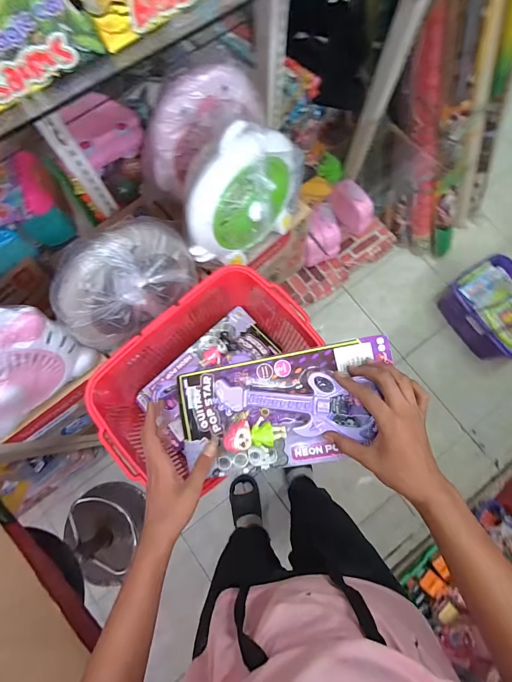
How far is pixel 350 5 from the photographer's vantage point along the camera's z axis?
1.105m

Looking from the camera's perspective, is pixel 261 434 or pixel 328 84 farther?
pixel 328 84

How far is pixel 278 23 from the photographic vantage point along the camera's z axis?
65.9 cm

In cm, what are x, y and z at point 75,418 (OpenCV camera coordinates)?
(-43.6, 18.6, 81.8)

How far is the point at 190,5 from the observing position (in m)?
0.290

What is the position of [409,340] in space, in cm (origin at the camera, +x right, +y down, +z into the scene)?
(69.9, -0.1, 154.0)

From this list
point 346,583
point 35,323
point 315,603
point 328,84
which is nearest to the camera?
point 315,603

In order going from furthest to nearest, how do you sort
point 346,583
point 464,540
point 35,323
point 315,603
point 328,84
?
1. point 328,84
2. point 35,323
3. point 346,583
4. point 315,603
5. point 464,540

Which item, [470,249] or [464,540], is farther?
[470,249]

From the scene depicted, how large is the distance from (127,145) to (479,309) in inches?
51.54

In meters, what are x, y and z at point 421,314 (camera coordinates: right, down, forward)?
(0.752, -0.122, 1.544)

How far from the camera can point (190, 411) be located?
1.697 ft

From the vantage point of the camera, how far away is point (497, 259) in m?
1.371

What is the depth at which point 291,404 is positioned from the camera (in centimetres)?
46.8

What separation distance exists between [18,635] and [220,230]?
2.492ft

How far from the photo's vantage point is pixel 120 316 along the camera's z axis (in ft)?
1.933

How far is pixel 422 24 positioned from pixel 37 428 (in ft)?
4.631

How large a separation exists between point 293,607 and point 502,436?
1.468 meters

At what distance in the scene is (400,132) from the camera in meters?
1.198

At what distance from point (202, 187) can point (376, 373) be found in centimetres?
41.3

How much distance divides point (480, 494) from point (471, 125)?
1332 millimetres

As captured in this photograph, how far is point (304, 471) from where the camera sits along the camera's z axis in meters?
1.330

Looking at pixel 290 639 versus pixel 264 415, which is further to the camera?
pixel 264 415
